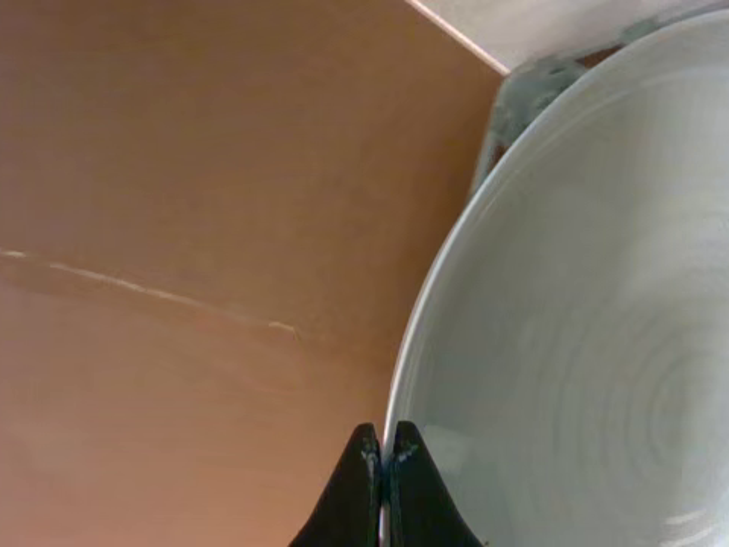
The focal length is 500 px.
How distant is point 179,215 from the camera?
0.479 m

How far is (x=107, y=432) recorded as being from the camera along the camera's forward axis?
46.0 centimetres

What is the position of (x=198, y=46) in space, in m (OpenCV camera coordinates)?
(-0.160, -0.219, 0.482)

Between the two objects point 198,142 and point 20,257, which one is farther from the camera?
point 198,142

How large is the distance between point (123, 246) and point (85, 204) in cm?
4.7

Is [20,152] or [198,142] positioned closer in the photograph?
[20,152]

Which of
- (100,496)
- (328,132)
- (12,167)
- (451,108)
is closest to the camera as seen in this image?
(12,167)

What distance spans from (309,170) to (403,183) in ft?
0.397

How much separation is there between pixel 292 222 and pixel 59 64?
0.243 meters

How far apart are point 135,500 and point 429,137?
0.505 m

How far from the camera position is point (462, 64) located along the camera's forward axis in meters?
0.635

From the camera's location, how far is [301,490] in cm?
55.6

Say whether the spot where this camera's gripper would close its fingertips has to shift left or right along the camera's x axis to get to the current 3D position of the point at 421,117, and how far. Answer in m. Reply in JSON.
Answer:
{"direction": "right", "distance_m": 0.067}

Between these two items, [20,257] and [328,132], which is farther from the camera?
[328,132]

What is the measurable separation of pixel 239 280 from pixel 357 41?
30.0 centimetres

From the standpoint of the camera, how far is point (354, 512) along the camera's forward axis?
6.3cm

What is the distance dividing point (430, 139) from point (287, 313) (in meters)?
0.279

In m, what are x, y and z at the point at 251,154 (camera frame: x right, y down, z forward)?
(-0.115, -0.121, 0.509)

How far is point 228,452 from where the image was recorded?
51.4 cm

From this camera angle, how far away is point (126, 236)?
45.9cm

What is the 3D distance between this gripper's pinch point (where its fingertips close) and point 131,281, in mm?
428

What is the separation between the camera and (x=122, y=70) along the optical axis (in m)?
0.452

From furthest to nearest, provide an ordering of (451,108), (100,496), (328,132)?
(451,108) > (328,132) > (100,496)

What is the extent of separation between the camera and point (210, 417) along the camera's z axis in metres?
0.503

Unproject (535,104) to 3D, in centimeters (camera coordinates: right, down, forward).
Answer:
(18.1, -17.9, 51.1)

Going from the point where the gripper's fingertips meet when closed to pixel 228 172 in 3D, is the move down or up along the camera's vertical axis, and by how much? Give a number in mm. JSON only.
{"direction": "up", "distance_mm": 134}

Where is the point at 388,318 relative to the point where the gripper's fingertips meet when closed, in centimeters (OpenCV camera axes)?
(2.5, 2.0, 50.1)
